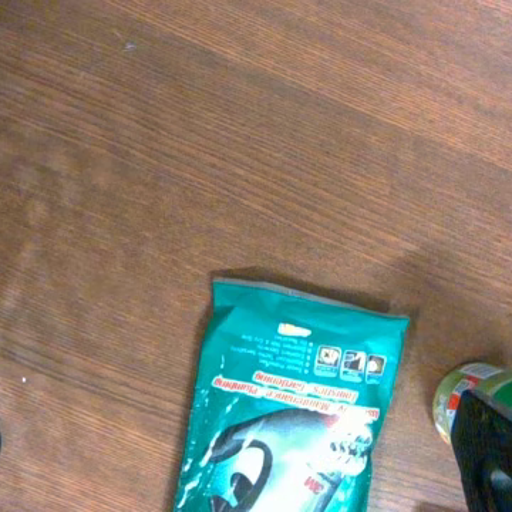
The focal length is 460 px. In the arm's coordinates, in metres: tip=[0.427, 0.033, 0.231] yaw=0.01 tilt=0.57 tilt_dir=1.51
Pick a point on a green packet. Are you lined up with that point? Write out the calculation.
Green packet: at (302, 350)
Going straight down, the gripper lands at: (211, 340)
Gap right in the image ≈ 0.062 m
Gap up in the image ≈ -0.006 m
Image right, in the arm's axes = (cos(yaw), sin(yaw)) = (cos(0.01), sin(0.01)) = (1.000, 0.010)
Image up, in the arm's axes = (-sin(yaw), cos(yaw)) = (-0.010, 1.000)
Move = gap right × image right + gap up × image up = 0.062 × (1.000, 0.010) + (-0.006) × (-0.010, 1.000) = (0.062, -0.005) m
Goal = tip + move = (0.427, 0.033) + (0.062, -0.005) = (0.489, 0.028) m
Distance to move = √(0.062² + (-0.005)²) = 0.062 m
Lined up (within 0.02 m)? 0.062 ≥ 0.02, so no
